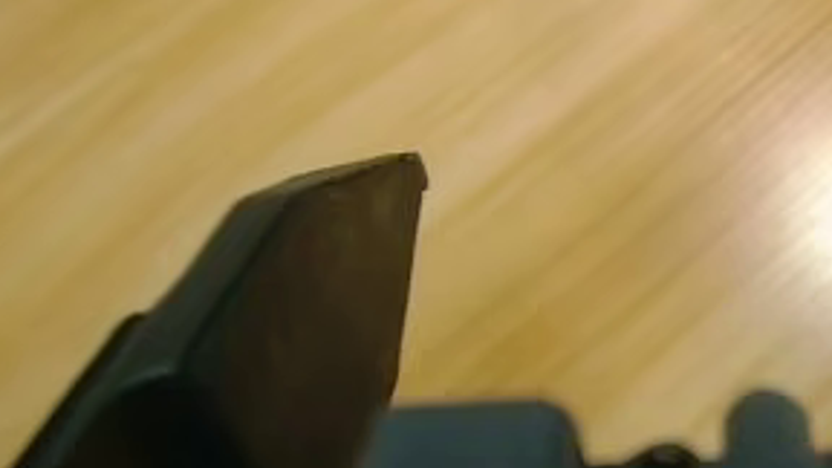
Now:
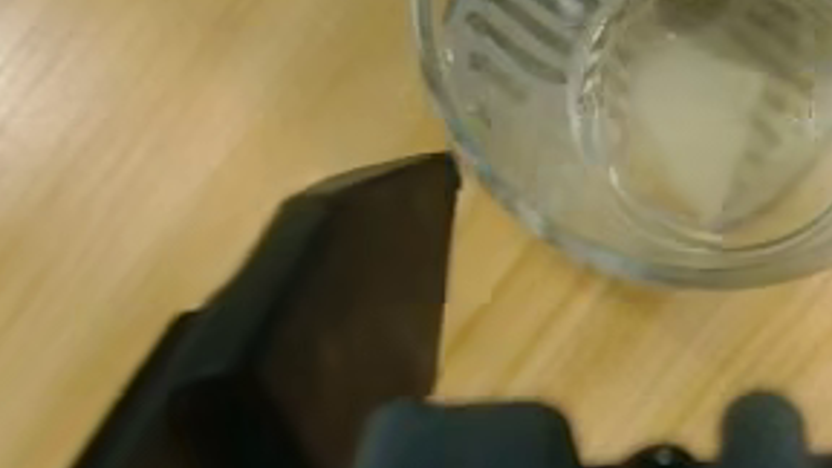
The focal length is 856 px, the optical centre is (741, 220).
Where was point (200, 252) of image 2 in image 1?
out of view
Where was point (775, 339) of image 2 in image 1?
out of view
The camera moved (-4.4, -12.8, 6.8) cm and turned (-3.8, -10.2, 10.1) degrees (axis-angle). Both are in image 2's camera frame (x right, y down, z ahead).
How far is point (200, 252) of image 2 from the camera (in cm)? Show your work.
In image 1: out of view, so can't triangulate
Estimated depth ≈ 20.8 cm
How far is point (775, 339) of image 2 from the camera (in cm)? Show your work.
In image 1: out of view, so can't triangulate
Estimated depth ≈ 20.6 cm
